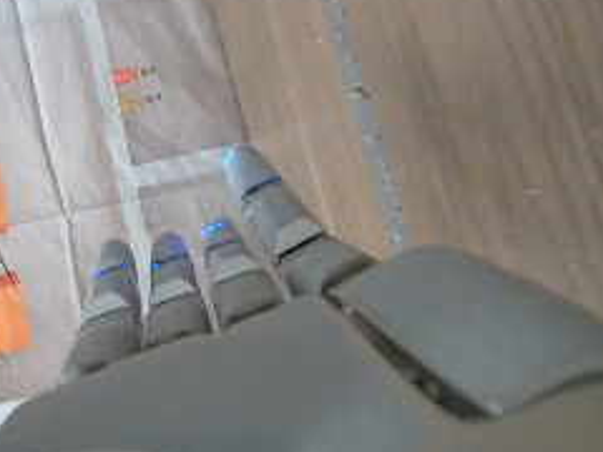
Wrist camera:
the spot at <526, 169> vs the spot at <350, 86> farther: the spot at <350, 86>
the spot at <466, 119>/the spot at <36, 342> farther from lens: the spot at <36, 342>
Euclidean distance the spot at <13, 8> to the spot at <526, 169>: 47.4 cm
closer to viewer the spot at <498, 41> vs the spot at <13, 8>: the spot at <498, 41>
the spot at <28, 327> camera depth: 45.6 cm
